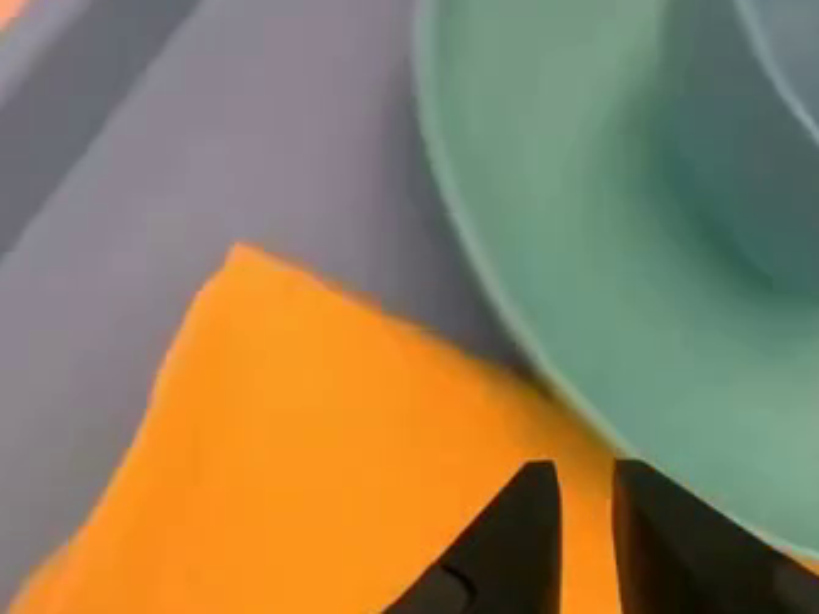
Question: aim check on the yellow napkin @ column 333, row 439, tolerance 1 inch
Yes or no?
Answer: no

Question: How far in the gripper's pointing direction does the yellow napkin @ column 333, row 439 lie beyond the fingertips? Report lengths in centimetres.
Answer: 7.2 centimetres.

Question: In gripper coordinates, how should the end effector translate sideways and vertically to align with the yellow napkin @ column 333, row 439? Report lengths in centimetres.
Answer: Left: 5.1 centimetres and down: 2.8 centimetres.

